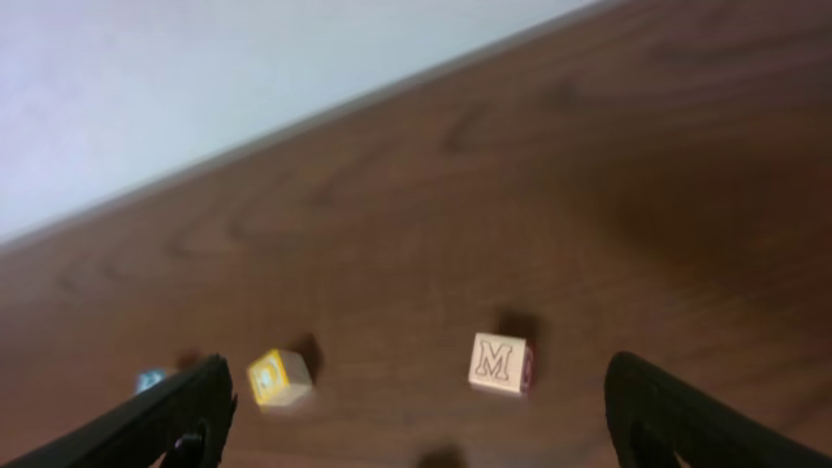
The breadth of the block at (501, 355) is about 3.4 cm.
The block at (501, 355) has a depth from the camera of 24.4 cm.
